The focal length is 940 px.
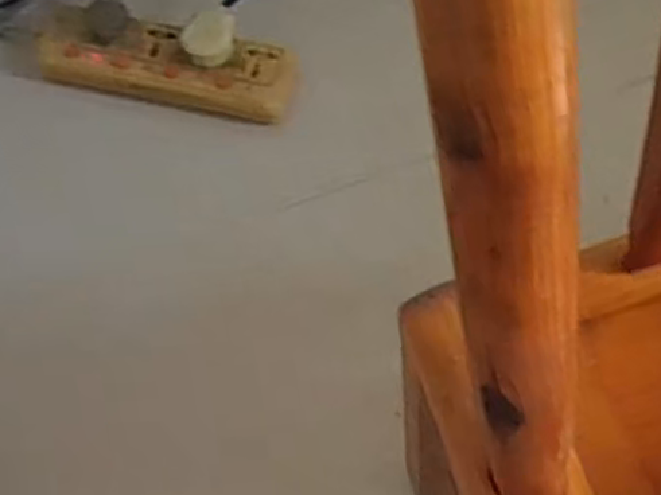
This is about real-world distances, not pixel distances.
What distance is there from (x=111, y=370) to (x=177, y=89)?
249 millimetres

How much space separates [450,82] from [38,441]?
22.99 inches

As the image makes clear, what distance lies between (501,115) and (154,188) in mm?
620

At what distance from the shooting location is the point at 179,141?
832 millimetres

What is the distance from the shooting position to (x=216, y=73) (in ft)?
2.75

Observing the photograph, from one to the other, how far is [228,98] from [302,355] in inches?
9.18

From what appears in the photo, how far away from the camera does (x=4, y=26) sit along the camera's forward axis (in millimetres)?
912

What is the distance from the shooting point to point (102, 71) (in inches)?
33.71

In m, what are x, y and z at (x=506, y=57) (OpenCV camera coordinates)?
(0.044, -0.046, 0.231)

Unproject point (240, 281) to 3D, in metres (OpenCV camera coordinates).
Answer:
(-0.073, 0.030, 0.796)

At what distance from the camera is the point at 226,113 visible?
831 mm

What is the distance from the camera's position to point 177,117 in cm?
83.7

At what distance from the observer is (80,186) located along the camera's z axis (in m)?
0.84

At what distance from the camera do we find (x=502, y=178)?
25.1 cm

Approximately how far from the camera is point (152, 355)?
0.78m

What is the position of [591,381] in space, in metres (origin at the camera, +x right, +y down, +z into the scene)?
(0.116, 0.059, 0.401)
